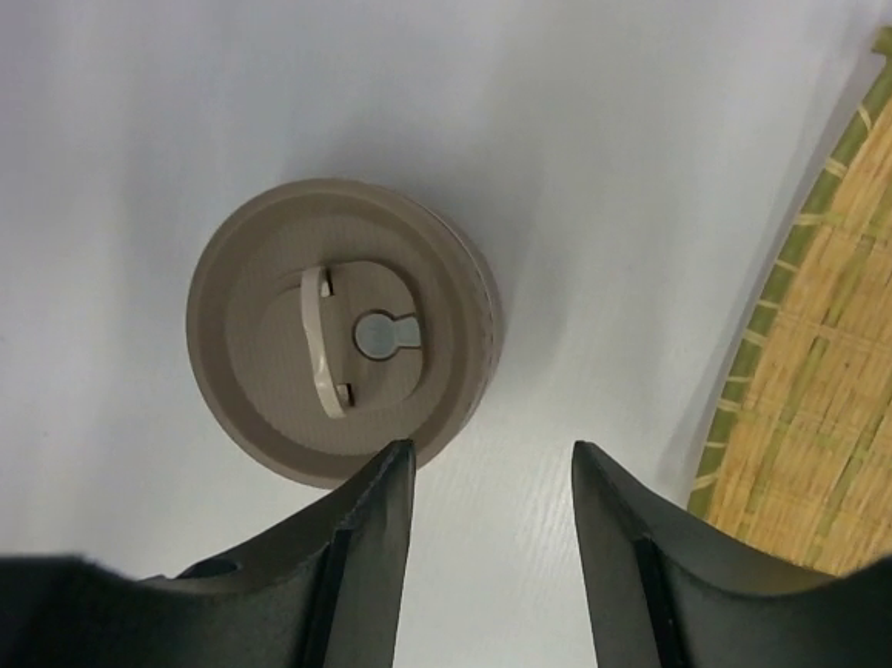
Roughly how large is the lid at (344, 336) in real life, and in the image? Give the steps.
Actual span ≈ 11.6 cm
Opposite edges: (199, 264), (476, 402)
Span in the image = sqrt((476 - 199)^2 + (402 - 264)^2) = 309 px
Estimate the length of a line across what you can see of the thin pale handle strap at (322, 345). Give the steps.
Actual span ≈ 5.3 cm
Opposite edges: (311, 269), (333, 418)
Span in the image = sqrt((333 - 311)^2 + (418 - 269)^2) = 151 px
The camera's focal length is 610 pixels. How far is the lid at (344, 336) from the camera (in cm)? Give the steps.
Distance = focal length * actual span / span in the image = 610 * 11.6 / 309 = 22.9 cm
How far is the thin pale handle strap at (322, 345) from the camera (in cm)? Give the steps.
Distance = focal length * actual span / span in the image = 610 * 5.3 / 151 = 21.4 cm
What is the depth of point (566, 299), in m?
0.263
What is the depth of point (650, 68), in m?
0.239
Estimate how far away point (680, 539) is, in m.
0.086
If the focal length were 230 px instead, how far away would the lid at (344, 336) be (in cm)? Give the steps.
Distance = focal length * actual span / span in the image = 230 * 11.6 / 309 = 8.6 cm
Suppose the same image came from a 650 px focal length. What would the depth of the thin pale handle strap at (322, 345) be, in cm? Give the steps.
Distance = focal length * actual span / span in the image = 650 * 5.3 / 151 = 22.8 cm
